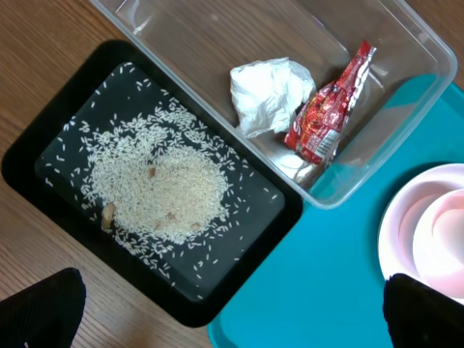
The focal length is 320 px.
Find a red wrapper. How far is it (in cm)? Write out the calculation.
Position in the image: (332, 101)
Opposite edges: (302, 156), (374, 48)
Span in pixels = sqrt((374 - 302)^2 + (156 - 48)^2) = 130 px
Physical span ≈ 13.2 cm
Distance from the camera = focal length * physical span / span in pixels = 320 * 13.2 / 130 = 32.5 cm
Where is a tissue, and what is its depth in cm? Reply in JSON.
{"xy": [264, 92], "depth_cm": 31.2}
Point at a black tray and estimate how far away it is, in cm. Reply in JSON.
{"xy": [32, 145], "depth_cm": 33.0}
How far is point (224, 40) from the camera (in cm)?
35.6
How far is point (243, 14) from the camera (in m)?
0.356
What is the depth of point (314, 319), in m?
0.375
